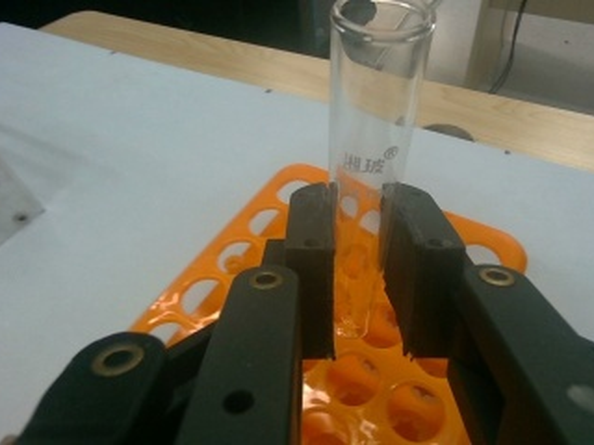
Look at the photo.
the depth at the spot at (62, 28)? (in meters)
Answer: 0.55 m.
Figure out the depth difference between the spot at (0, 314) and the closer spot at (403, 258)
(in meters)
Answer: 0.15 m.
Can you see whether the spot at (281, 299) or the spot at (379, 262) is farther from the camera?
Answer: The spot at (379, 262).
